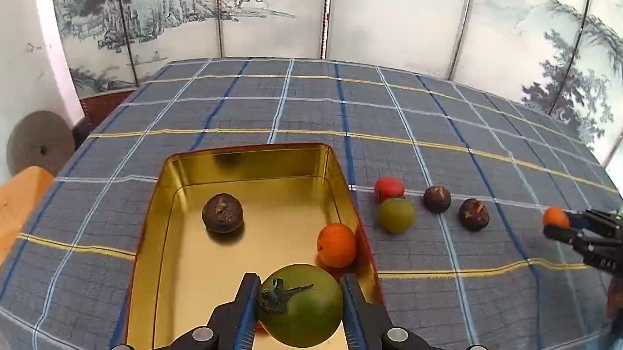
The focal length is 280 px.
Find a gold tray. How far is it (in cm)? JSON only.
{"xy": [291, 190], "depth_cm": 30.7}
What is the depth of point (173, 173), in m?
0.275
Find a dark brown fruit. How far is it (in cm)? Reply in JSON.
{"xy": [222, 215], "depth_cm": 25.1}
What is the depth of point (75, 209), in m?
0.275
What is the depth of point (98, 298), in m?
0.205
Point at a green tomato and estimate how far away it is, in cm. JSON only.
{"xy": [311, 317], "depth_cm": 10.1}
